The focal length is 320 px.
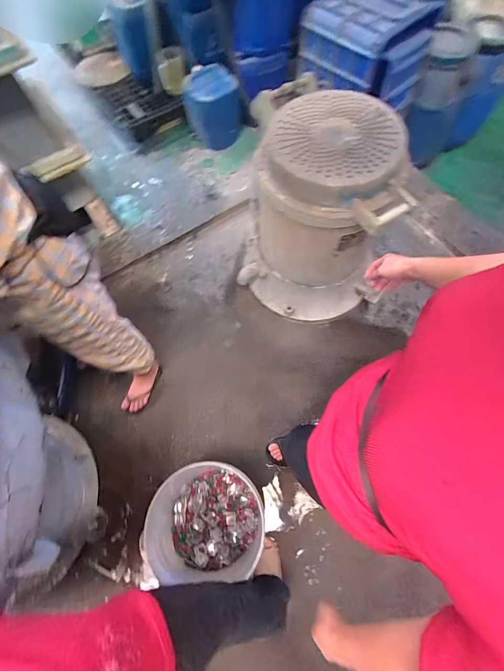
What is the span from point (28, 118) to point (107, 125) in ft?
3.287

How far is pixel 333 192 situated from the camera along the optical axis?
956 millimetres

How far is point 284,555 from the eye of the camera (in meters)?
1.153

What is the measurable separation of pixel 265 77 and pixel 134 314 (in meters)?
1.970

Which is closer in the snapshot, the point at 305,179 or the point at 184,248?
the point at 305,179

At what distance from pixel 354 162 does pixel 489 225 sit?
124.3 centimetres

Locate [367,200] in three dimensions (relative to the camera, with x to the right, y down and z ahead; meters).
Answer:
(0.357, -0.419, 0.996)

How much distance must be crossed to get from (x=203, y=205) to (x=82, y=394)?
45.43 inches

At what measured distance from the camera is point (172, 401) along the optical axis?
138.1 cm

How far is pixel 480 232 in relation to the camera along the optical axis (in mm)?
1745

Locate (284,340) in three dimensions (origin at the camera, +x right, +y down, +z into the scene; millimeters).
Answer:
(151, 23, 1507)

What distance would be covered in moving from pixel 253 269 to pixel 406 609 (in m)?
1.329

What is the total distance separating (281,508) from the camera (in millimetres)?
1242

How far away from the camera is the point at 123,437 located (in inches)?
53.39

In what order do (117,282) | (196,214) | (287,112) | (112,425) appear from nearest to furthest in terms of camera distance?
(287,112)
(112,425)
(117,282)
(196,214)

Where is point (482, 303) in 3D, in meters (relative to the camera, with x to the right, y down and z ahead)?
(0.193, -0.027, 0.270)

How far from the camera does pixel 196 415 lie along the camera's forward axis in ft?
4.480

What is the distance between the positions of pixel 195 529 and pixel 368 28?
2.153 m

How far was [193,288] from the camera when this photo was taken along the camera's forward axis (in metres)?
1.606

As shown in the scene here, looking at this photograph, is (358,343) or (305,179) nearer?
(305,179)

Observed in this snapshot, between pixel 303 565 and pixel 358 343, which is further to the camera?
pixel 358 343

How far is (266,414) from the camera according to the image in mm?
1378

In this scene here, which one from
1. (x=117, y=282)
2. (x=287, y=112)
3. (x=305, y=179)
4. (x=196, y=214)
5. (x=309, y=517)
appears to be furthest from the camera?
(x=196, y=214)
